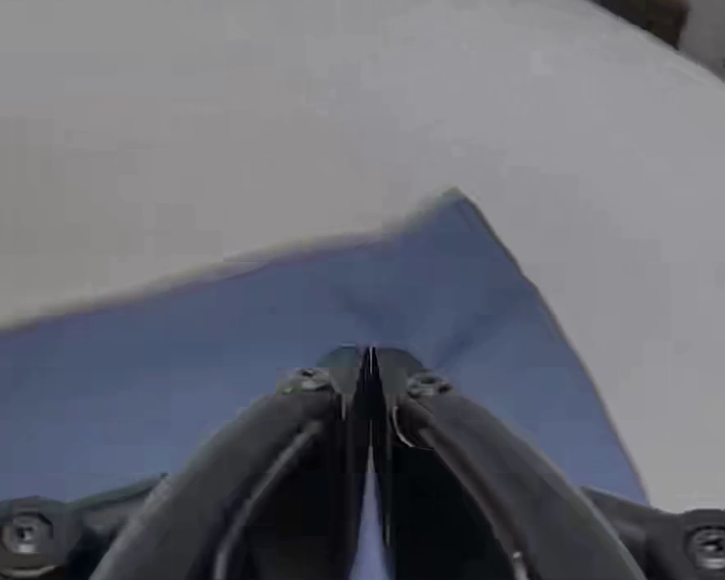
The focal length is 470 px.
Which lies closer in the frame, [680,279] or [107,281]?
[107,281]

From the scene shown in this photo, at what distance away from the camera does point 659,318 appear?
0.218 m

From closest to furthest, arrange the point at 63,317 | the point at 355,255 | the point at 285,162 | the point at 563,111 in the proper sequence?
the point at 63,317 → the point at 355,255 → the point at 285,162 → the point at 563,111

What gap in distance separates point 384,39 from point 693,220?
1.100 feet

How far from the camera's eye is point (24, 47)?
1.132 feet

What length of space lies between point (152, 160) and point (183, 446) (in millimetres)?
177

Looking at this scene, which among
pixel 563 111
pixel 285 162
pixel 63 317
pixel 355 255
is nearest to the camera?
pixel 63 317

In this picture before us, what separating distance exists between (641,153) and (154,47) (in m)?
0.445

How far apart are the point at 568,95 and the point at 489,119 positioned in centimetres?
11.8

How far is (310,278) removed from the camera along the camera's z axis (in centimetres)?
21.4

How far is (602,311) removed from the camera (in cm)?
21.9

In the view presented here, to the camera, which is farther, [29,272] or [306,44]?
[306,44]

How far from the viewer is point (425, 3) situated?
0.536 m

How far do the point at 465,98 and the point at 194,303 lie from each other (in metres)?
0.276

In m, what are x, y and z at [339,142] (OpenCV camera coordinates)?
(-0.016, -0.095, 0.292)

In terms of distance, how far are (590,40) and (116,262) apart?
62.6 centimetres

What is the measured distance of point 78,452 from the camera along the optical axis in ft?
0.477

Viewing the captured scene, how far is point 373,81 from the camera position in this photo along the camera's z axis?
35.4 centimetres

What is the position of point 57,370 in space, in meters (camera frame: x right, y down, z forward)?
(-0.120, 0.040, 0.164)

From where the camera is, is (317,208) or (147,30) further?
(147,30)

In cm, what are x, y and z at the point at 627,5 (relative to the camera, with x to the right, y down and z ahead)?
(104.9, -104.3, 137.9)

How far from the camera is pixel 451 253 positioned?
235 mm

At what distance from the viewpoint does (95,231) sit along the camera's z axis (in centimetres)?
21.5
